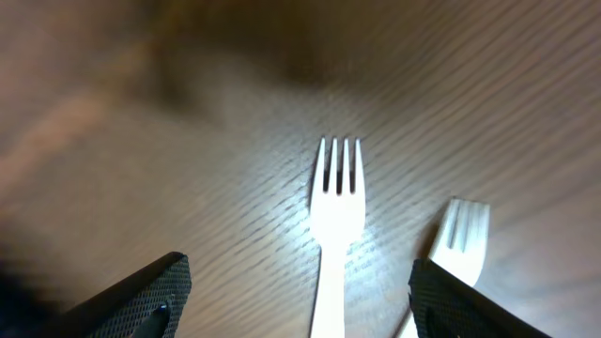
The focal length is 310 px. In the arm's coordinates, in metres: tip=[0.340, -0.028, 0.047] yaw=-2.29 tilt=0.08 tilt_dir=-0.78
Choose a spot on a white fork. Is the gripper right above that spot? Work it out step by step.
White fork: pixel (336, 209)
Spot straight below the gripper: (297, 197)
Offset right in the image ≈ 0.019 m
Offset up in the image ≈ -0.007 m
Image right, in the arm's axes = (cos(yaw), sin(yaw)) = (cos(-2.29), sin(-2.29)) = (-0.659, -0.752)
Image up, in the arm's axes = (-sin(yaw), cos(yaw)) = (0.752, -0.659)
Move = offset right × image right + offset up × image up = 0.019 × (-0.659, -0.752) + (-0.007) × (0.752, -0.659) = (-0.018, -0.010) m
Target = tip + move = (0.340, -0.028) + (-0.018, -0.010) = (0.322, -0.038) m
Length of the move = √((-0.018)² + (-0.010)²) = 0.021 m
Lined up (within 0.02 m)? 0.021 ≥ 0.02, so no
